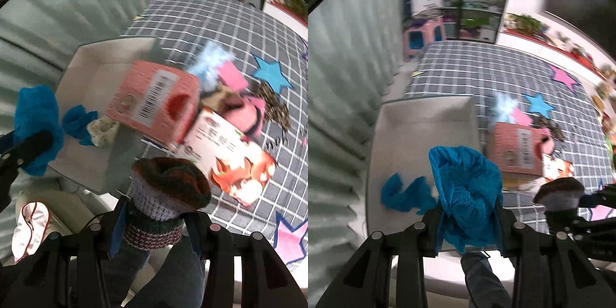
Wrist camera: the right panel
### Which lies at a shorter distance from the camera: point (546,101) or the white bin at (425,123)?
white bin at (425,123)

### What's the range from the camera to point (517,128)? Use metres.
0.207

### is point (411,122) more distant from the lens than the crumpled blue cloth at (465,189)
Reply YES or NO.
YES.

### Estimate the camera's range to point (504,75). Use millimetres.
465

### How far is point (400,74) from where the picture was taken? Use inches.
47.3

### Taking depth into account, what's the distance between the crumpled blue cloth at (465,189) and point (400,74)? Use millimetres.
1509

